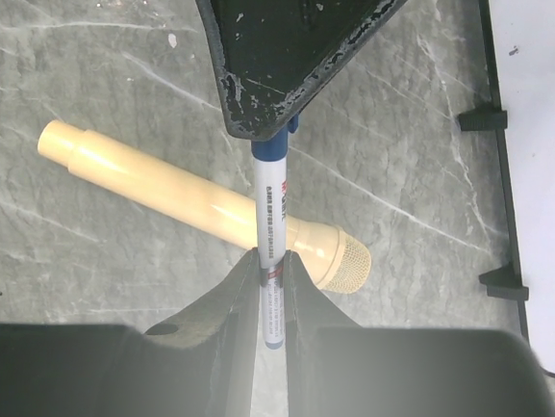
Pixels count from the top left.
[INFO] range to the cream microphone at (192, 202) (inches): 9.8
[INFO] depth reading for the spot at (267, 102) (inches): 3.6
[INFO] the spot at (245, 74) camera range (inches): 3.5
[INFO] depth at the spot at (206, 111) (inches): 10.3
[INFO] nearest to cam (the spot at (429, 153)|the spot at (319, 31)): spot at (319, 31)
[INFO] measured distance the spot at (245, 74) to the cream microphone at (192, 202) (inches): 6.7
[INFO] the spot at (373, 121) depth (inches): 11.0
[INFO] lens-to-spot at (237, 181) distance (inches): 11.1
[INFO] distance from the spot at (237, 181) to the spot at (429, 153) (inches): 5.9
